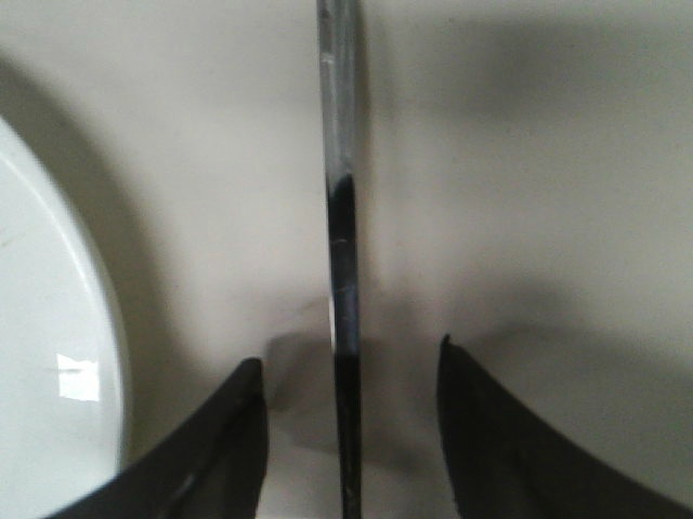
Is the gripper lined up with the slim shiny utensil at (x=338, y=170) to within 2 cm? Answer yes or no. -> No.
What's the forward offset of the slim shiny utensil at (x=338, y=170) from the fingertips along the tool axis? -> 27 mm.
